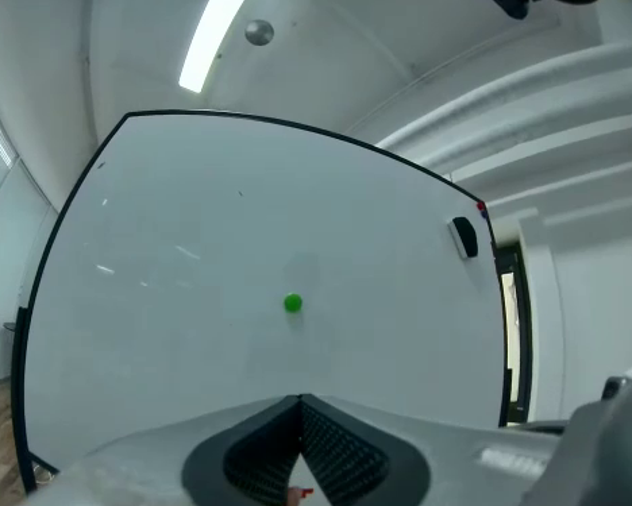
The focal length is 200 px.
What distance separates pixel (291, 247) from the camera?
0.372 metres

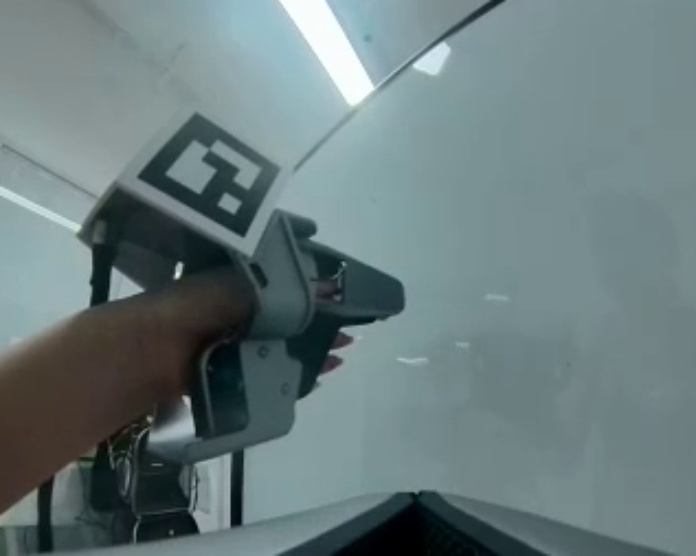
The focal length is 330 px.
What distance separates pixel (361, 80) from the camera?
1.703 metres

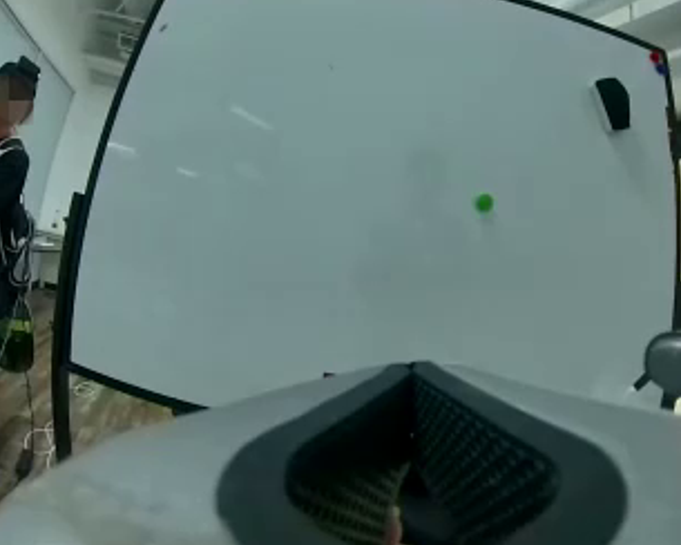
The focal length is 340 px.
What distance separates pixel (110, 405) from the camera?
1.978 metres

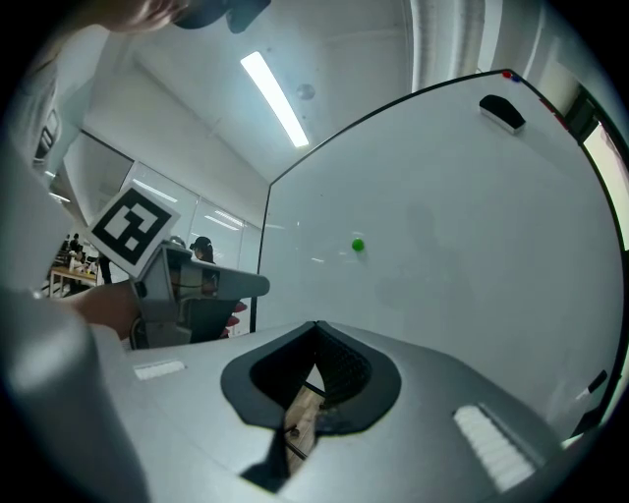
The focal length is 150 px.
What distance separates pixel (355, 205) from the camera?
0.393 metres

